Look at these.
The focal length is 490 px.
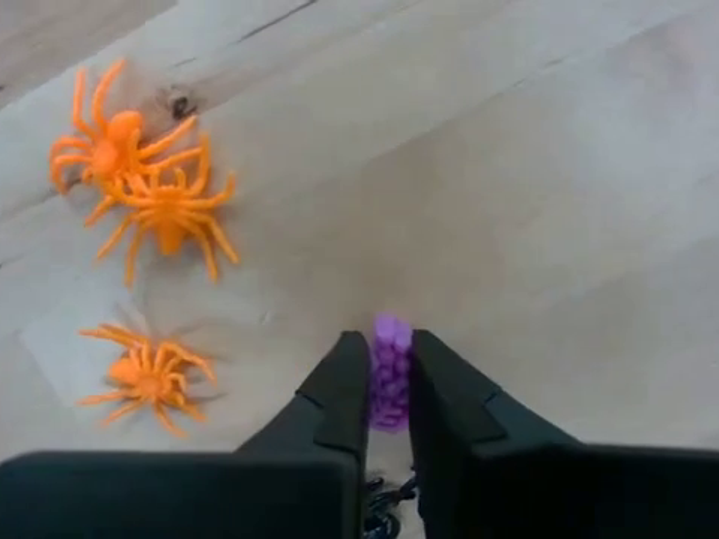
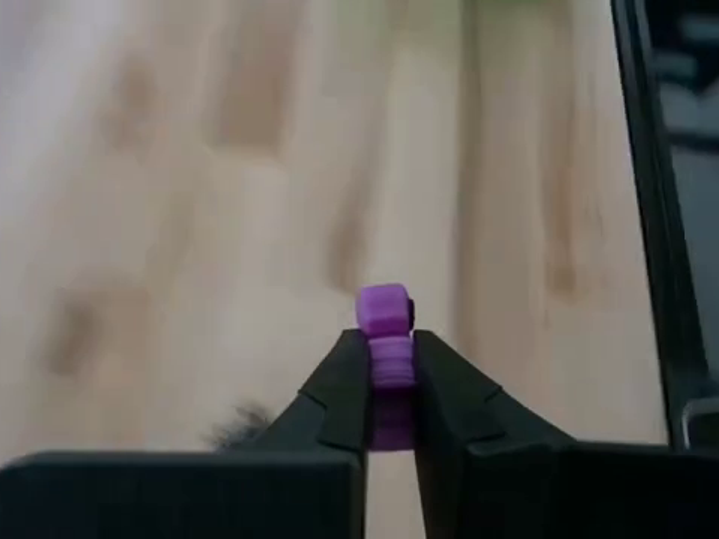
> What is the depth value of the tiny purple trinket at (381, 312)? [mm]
103 mm
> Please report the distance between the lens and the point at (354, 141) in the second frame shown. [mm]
247 mm
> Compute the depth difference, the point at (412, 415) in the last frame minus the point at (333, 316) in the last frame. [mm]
-119 mm
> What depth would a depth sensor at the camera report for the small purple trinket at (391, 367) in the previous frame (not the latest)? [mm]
101 mm
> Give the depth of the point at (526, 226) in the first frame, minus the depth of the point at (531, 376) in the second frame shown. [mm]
-111 mm
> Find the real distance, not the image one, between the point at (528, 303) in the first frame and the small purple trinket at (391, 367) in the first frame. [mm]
32 mm
